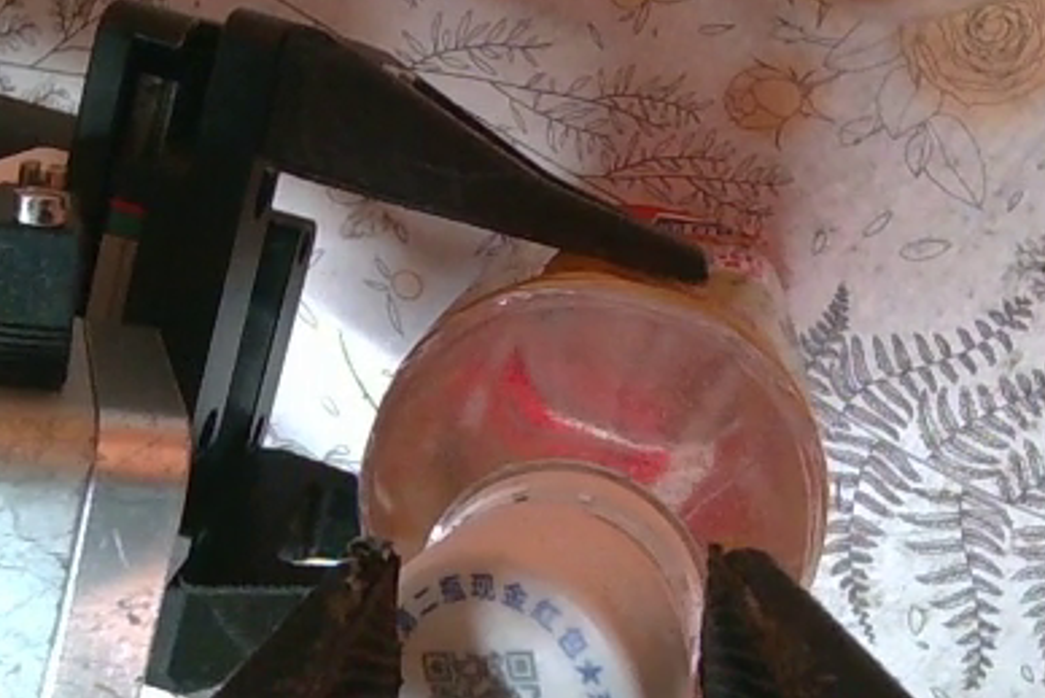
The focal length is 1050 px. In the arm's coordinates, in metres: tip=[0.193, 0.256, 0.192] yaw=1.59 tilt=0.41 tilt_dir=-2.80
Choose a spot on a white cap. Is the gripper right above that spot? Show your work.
White cap: at (526, 696)
Spot straight below the gripper: (556, 606)
Offset right in the picture ≈ -0.002 m
Offset up in the picture ≈ -0.007 m
Picture right, in the arm's axes = (cos(yaw), sin(yaw)) = (cos(1.59), sin(1.59)) = (-0.019, 1.000)
Picture up, in the arm's axes = (-sin(yaw), cos(yaw)) = (-1.000, -0.019)
Move = offset right × picture right + offset up × picture up = -0.002 × (-0.019, 1.000) + (-0.007) × (-1.000, -0.019) = (0.007, -0.002) m
Goal = tip + move = (0.193, 0.256) + (0.007, -0.002) = (0.200, 0.254) m
Length of the move = √(0.007² + (-0.002)²) = 0.007 m
Lined up (within 0.02 m)? 0.007 < 0.02, so yes
